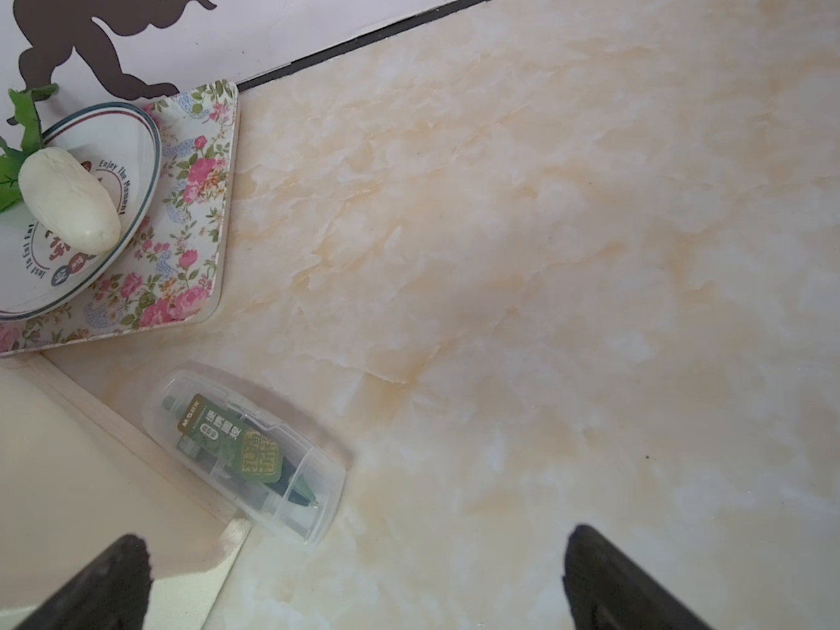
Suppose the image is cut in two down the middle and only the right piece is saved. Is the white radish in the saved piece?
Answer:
No.
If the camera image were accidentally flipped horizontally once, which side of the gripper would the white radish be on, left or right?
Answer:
Right.
